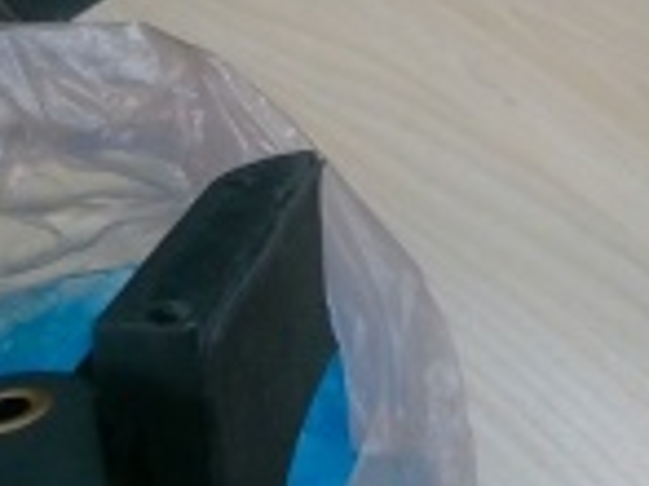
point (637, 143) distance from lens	35.3 cm
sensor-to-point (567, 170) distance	35.6 cm
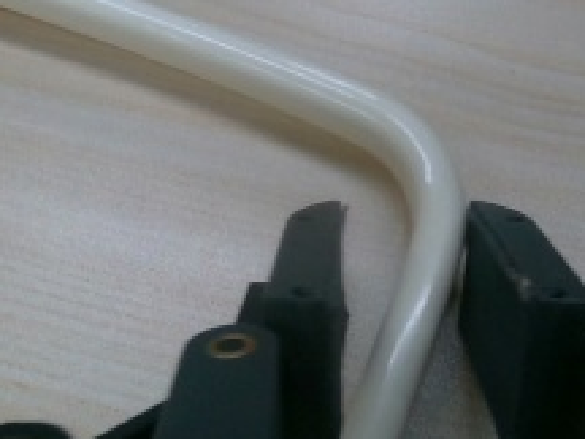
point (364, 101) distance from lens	12.2 cm
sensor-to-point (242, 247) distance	12.0 cm
